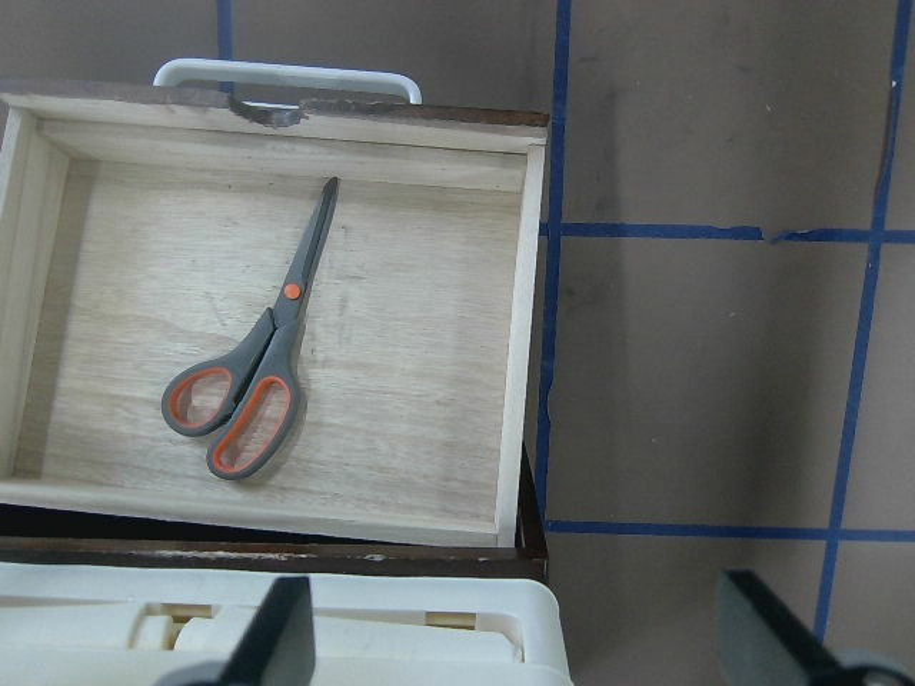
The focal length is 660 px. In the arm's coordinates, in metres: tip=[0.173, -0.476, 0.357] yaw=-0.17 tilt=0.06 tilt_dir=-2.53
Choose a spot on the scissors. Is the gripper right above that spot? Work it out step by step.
Scissors: pixel (252, 379)
Going straight down, the gripper lands at: (497, 381)
Offset right in the picture ≈ -0.153 m
Offset up in the picture ≈ 0.003 m
Picture right, in the arm's axes = (cos(yaw), sin(yaw)) = (cos(-0.17), sin(-0.17)) = (0.986, -0.169)
Picture up, in the arm's axes = (-sin(yaw), cos(yaw)) = (0.169, 0.986)
Move = offset right * picture right + offset up * picture up = -0.153 * (0.986, -0.169) + 0.003 * (0.169, 0.986) = (-0.150, 0.029) m
New position = tip + move = (0.173, -0.476) + (-0.150, 0.029) = (0.023, -0.447) m
Length of the move = sqrt((-0.150)^2 + 0.029^2) = 0.153 m
Lined up (within 0.02 m)? 0.153 >= 0.02, so no
